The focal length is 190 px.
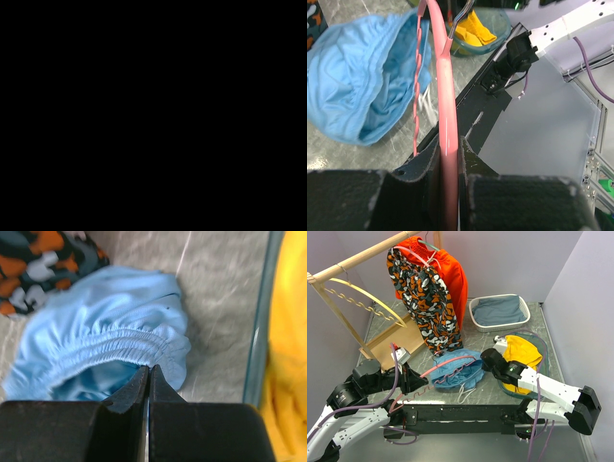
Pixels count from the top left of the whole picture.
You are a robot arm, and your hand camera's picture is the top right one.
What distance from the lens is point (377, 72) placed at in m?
0.362

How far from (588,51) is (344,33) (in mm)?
795

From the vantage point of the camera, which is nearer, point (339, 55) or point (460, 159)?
point (460, 159)

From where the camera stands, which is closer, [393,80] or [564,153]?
[393,80]

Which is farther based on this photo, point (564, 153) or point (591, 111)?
point (591, 111)

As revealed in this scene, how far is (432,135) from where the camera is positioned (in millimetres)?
453

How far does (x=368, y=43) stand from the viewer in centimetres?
37.2

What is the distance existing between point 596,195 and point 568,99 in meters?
0.364

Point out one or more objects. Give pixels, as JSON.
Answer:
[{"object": "hanger", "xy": [445, 87]}]

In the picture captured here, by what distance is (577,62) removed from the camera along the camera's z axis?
0.749 m

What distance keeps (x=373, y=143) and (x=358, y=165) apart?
4.8 cm

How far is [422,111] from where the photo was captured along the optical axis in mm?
459

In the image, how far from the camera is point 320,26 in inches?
14.45

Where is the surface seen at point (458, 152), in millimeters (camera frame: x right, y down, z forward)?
(-1, 21, 113)

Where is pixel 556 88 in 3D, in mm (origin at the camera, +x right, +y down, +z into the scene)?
(385, -113, 742)

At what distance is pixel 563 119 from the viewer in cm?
70.3

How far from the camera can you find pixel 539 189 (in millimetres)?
32

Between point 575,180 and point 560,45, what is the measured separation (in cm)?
51.1
